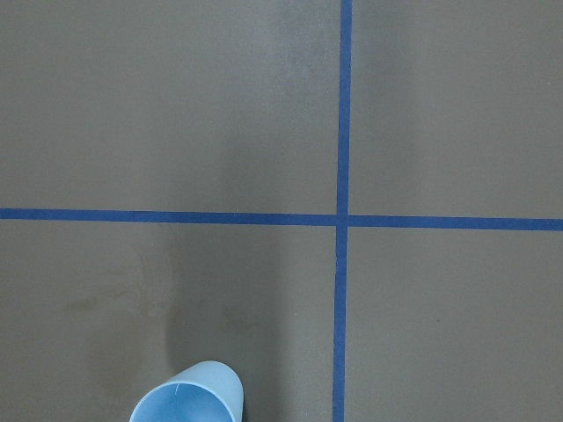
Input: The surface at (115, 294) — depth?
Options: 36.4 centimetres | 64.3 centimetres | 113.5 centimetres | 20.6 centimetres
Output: 36.4 centimetres
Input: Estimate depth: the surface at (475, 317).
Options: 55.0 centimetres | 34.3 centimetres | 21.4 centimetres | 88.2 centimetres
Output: 34.3 centimetres
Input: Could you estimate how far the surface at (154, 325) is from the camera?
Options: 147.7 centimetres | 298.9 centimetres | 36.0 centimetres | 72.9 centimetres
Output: 36.0 centimetres
